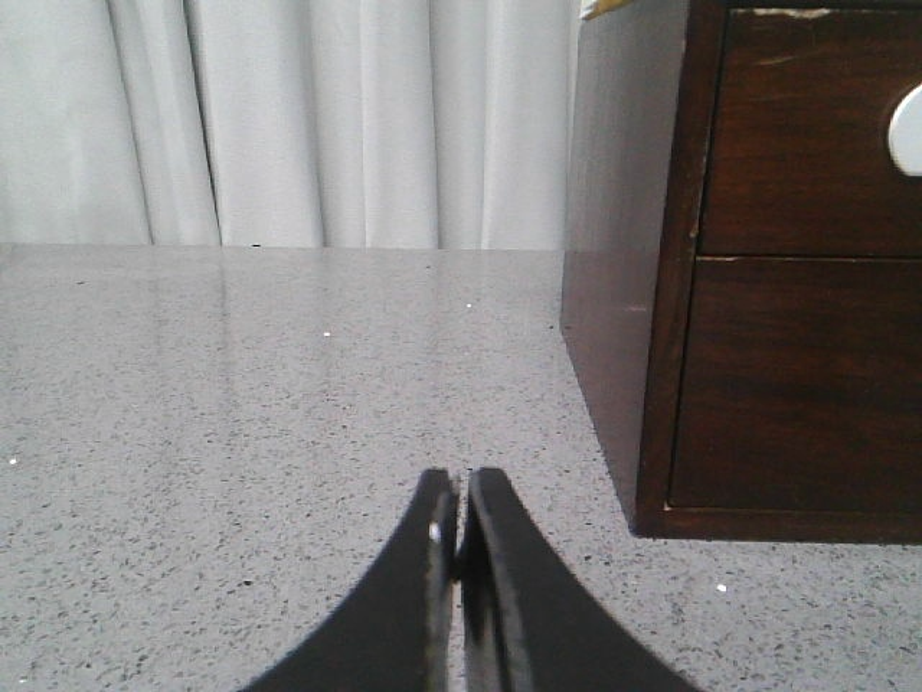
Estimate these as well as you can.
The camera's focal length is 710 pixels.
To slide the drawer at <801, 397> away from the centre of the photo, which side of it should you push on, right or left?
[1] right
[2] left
[2] left
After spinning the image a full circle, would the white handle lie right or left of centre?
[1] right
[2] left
[1] right
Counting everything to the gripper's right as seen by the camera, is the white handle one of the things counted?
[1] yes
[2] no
[1] yes
